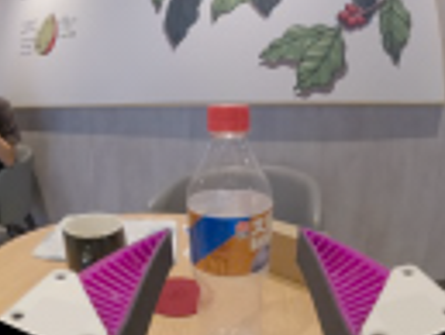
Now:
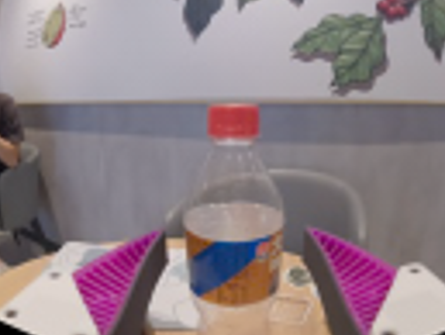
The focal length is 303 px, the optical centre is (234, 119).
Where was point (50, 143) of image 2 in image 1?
[42, 144]
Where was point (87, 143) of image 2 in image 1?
[78, 143]
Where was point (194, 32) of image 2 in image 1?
[173, 42]
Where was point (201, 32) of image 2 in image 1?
[180, 42]
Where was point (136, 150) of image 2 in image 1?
[122, 149]
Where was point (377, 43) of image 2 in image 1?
[337, 50]
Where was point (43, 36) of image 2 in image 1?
[36, 44]
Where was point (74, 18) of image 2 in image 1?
[65, 29]
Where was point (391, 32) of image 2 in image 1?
[350, 40]
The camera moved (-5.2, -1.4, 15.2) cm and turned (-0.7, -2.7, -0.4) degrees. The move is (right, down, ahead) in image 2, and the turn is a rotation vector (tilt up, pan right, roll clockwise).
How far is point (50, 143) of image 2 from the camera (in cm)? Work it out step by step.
In image 1: (42, 144)
Lens distortion: too large to triangulate
Depth ≈ 159.9 cm
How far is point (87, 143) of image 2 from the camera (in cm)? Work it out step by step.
In image 1: (78, 143)
Lens distortion: too large to triangulate
Depth ≈ 150.2 cm
